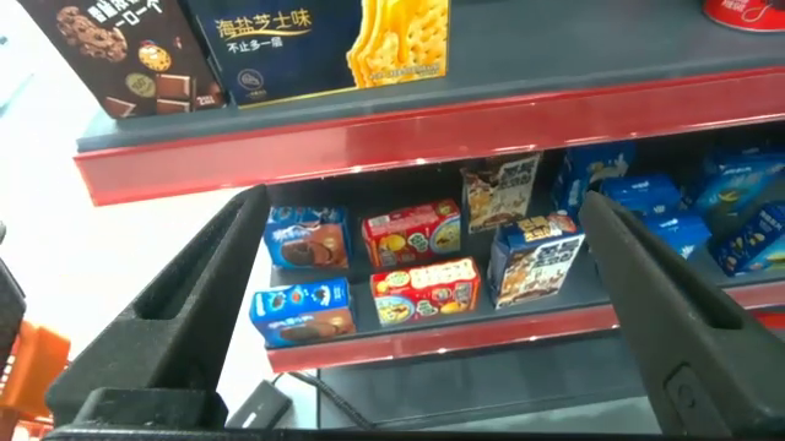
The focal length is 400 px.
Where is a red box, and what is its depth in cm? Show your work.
Position in the image: (415, 233)
Opposite edges: (365, 246), (459, 222)
Size in pixels = sqrt((459 - 365)^2 + (246 - 222)^2) = 97 px
Real size: about 15.0 cm
Depth = focal length * real size / size in pixels = 400 * 15.0 / 97 = 61.9 cm
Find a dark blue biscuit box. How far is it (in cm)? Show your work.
Position in the image: (301, 312)
Opposite edges: (252, 321), (350, 305)
Size in pixels = sqrt((350 - 252)^2 + (321 - 305)^2) = 99 px
Real size: about 13.4 cm
Depth = focal length * real size / size in pixels = 400 * 13.4 / 99 = 54.1 cm
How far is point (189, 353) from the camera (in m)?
0.079
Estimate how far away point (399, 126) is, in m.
0.280
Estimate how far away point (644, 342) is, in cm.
9.4
